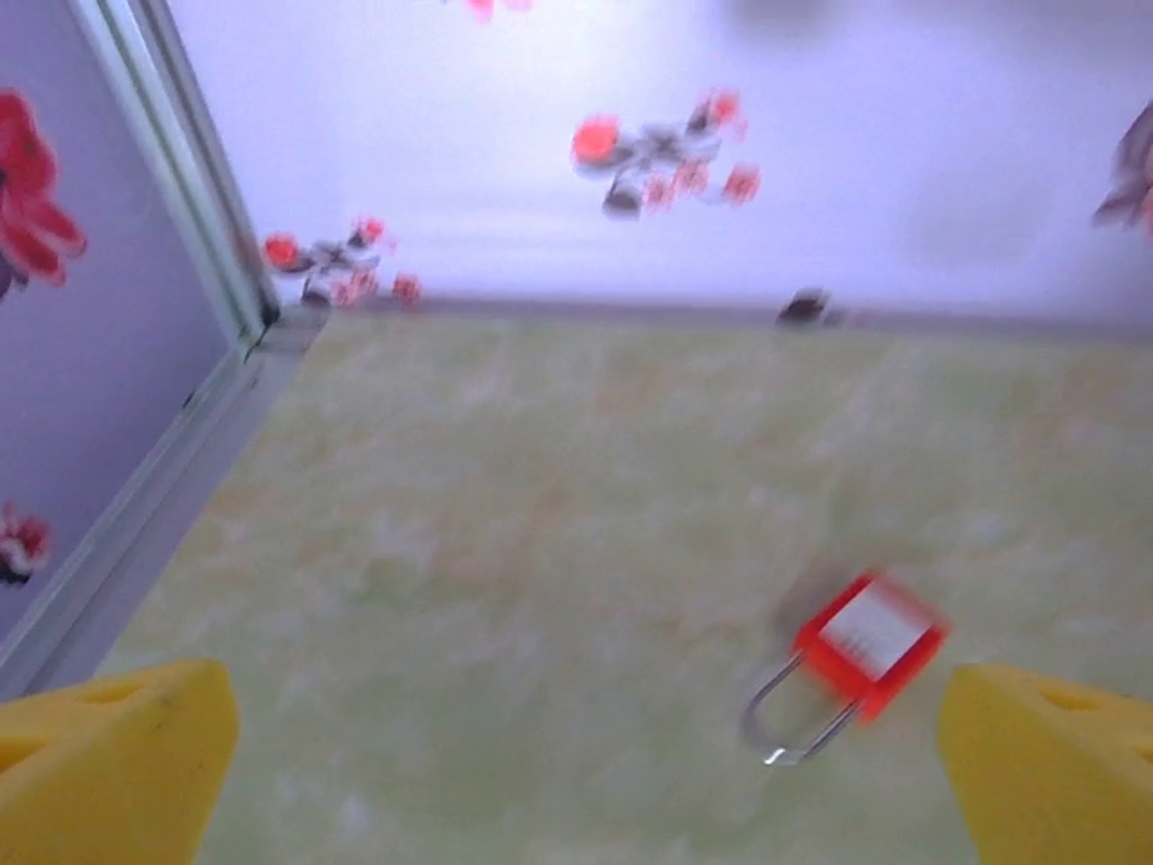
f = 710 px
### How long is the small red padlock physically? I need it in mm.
88

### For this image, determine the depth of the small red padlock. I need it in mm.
271

